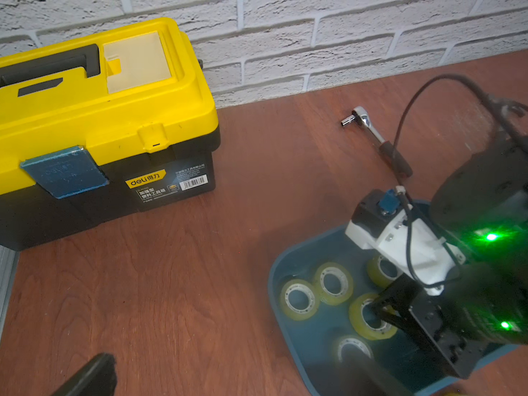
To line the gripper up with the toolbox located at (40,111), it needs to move 195 mm to the left.
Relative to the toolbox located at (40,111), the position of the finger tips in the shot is lower.
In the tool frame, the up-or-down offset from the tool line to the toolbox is 70 mm up.
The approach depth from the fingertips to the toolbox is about 206 mm.
